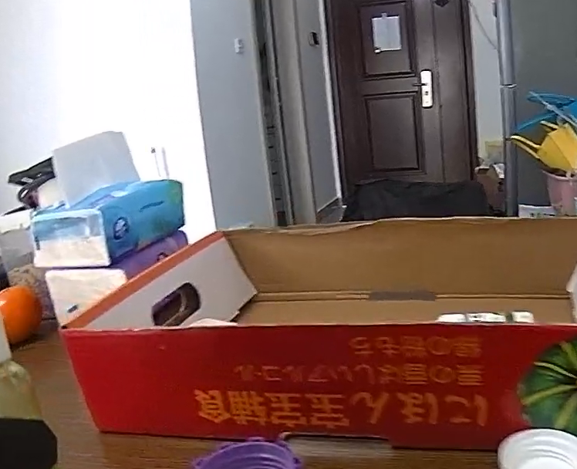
Is the point at (200, 136) in excess of 6 metres from the lens?
no
In this image, which is closer: the point at (428, 349) or the point at (230, 6)?
The point at (428, 349) is nearer the lens.
Give me the direct distance from the point at (38, 326) to the point at (430, 377).
I'd say 0.45 metres.
What's the camera's distance to the point at (38, 326)?
It's roughly 0.56 metres from the lens.
What depth would a depth sensor at the camera report for the point at (11, 13)?
The point at (11, 13) sits about 3.04 metres away.
I need to know: is the point at (430, 377) over 0.1 metres from the camera?
yes
